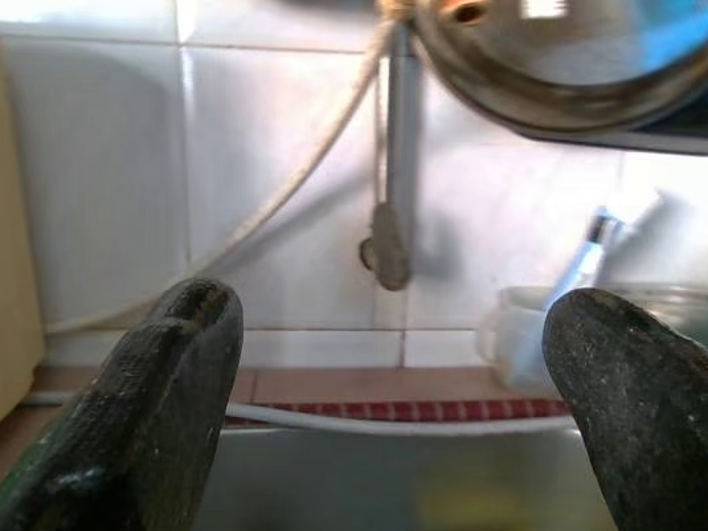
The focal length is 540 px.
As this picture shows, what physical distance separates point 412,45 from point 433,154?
8.9 cm

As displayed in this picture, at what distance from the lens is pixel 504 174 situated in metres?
0.468

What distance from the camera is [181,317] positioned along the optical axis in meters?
0.081

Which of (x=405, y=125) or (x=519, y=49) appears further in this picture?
(x=405, y=125)

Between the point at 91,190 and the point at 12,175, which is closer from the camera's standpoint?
the point at 12,175

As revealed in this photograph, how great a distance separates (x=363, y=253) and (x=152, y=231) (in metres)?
0.181

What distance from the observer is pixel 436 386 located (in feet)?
1.544

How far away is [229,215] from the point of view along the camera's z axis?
45.2cm

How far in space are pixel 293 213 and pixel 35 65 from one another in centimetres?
22.9

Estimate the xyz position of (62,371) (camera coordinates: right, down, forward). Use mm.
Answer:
(-252, 91, 456)

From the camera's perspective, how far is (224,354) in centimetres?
9.2

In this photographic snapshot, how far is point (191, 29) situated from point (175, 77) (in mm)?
39

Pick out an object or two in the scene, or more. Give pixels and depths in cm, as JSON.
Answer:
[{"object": "tap", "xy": [387, 236], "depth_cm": 39.5}]

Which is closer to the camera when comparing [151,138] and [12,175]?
[12,175]

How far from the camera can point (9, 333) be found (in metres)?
0.376

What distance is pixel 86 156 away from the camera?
42.9 cm

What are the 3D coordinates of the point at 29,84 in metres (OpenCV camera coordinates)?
(-0.253, -0.141, 0.412)

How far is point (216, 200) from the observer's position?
1.472 ft
